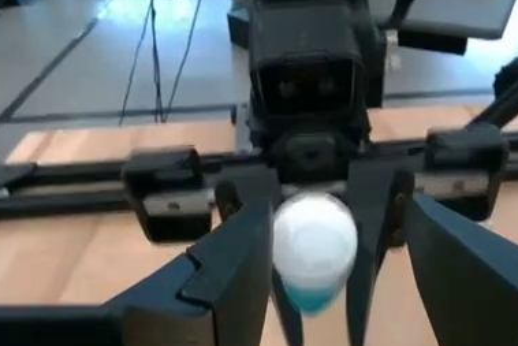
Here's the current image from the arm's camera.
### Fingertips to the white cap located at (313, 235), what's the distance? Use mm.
10 mm.

